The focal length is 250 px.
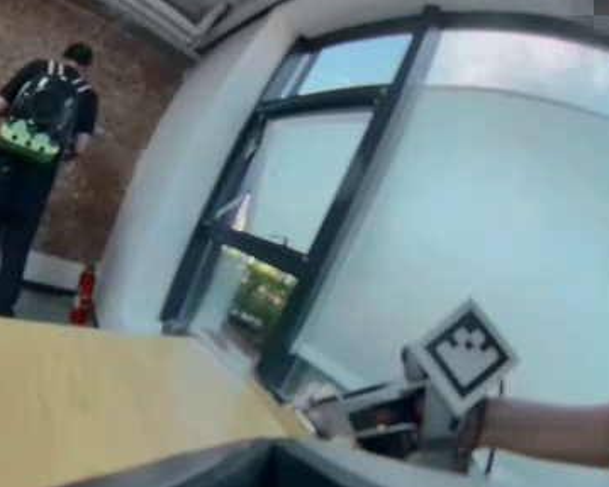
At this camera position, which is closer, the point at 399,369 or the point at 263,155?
the point at 399,369

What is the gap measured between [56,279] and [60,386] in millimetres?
2319

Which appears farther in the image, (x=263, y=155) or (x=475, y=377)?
(x=263, y=155)

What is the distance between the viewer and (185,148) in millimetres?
1430

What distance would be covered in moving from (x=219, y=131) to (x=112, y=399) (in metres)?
1.593

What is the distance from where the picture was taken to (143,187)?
5.749ft

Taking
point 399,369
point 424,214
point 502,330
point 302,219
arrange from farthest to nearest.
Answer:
point 302,219 → point 424,214 → point 399,369 → point 502,330

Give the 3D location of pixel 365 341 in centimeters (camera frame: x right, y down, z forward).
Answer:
(21.5, 32.5, 81.9)

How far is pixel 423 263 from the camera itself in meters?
0.827

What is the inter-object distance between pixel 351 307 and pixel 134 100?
8.411 feet

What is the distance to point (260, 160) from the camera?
1.674 metres

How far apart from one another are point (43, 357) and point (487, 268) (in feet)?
3.537

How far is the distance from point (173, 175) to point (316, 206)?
83.3 cm

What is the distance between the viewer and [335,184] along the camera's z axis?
1.254 m

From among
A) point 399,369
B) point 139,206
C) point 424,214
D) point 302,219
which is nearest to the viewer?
point 399,369

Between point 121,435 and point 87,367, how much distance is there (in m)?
0.160

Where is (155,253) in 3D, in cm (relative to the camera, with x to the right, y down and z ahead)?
(-87.1, 2.7, 136.4)

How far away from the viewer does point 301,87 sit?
176.8 centimetres

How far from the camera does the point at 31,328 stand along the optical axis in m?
0.297

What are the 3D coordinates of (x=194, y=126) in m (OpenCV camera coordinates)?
(-0.648, -0.749, 1.491)

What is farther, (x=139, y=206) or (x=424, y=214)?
(x=139, y=206)

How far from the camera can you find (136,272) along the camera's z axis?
1.291 meters

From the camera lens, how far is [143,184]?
178.0 centimetres
